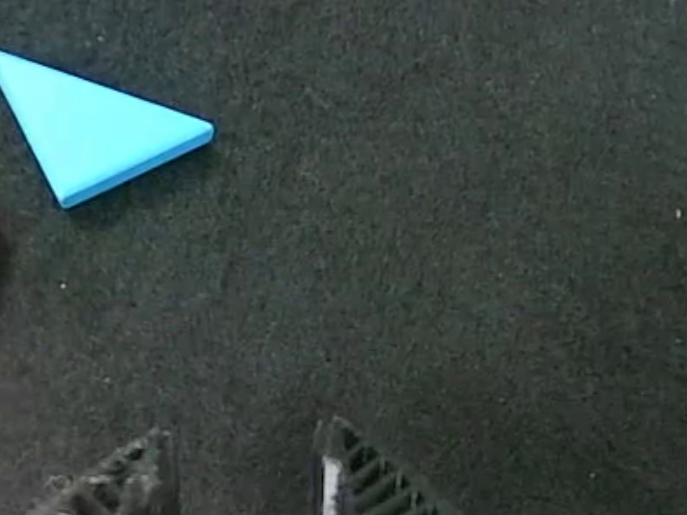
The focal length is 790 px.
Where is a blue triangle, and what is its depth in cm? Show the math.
Location: (95, 123)
Edges: (59, 205), (101, 84)
Span in the image = √((101 - 59)² + (205 - 84)²) = 128 px
Physical span ≈ 2.6 cm
Depth = focal length × physical span / span in the image = 790 × 2.6 / 128 = 16.0 cm
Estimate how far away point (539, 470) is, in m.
0.166
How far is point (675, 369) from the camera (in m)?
0.171
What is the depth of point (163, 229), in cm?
16.4
